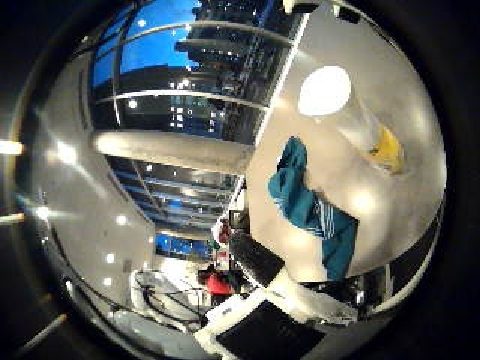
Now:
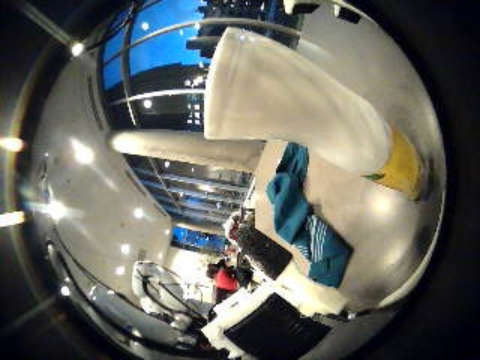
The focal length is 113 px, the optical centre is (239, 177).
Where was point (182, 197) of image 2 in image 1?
[164, 202]
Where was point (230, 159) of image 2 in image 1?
[217, 162]
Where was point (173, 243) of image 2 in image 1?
[157, 251]
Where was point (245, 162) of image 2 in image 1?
[233, 165]
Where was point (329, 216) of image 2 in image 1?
[332, 200]
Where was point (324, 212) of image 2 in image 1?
[327, 197]
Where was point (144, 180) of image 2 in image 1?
[126, 185]
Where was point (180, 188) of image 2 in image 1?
[163, 192]
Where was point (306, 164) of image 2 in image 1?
[305, 159]
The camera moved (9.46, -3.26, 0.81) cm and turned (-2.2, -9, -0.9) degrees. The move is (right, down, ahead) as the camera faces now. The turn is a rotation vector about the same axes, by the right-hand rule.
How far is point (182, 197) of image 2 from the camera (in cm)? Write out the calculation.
Match in image 1: (164, 202)
Lens distortion: too large to triangulate
Depth ≈ 485.7 cm
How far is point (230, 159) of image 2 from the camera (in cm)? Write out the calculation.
Match in image 1: (217, 162)
Lens distortion: small
With the camera's turn undone = (217, 162) rotated by (2.2, 9, 0.9) degrees = (235, 158)
Parallax in x = 235 − 230 = 5 px, too small to triangulate
Depth ≈ 194.5 cm
